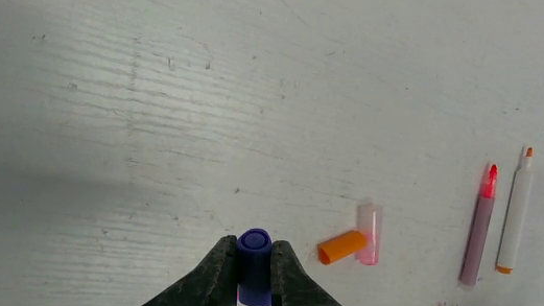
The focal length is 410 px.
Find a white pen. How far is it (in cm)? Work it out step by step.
Pixel: (523, 179)
Edges: (504, 272), (530, 148)
Apparent span = sqrt((530 - 504)^2 + (272 - 148)^2) = 127 px
Physical span ≈ 11.0 cm
Depth = focal length * physical span / apparent span = 410 * 11.0 / 127 = 35.5 cm
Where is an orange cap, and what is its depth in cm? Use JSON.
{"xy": [352, 241], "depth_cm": 25.6}
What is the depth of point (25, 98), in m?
0.156
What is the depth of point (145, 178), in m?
0.188
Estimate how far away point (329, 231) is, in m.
0.253
